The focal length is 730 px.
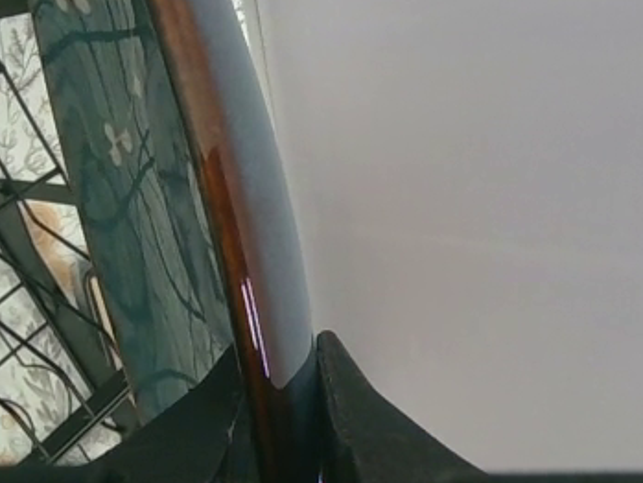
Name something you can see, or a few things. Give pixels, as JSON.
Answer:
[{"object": "plate", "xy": [183, 142]}]

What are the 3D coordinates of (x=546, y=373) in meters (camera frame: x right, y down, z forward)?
(0.190, 0.111, 0.613)

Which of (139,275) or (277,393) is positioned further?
(139,275)

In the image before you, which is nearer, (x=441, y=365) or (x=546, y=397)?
(x=546, y=397)

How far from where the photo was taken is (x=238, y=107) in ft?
0.38

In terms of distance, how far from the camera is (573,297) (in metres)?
0.57

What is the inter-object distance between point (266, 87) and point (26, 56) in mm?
258

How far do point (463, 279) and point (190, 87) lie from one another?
54.8 centimetres

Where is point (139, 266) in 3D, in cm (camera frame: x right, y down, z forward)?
(-4.6, 0.6, 18.2)

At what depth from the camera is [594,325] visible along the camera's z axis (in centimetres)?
57.1

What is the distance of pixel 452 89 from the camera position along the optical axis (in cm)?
58.1

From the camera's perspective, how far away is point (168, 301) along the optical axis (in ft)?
0.58

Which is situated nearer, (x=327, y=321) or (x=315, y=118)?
(x=315, y=118)

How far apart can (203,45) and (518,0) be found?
463mm

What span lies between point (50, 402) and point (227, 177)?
19.11 inches

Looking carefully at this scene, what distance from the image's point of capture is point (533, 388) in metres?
0.63

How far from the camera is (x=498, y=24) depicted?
0.54 metres

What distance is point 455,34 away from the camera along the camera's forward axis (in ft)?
1.85
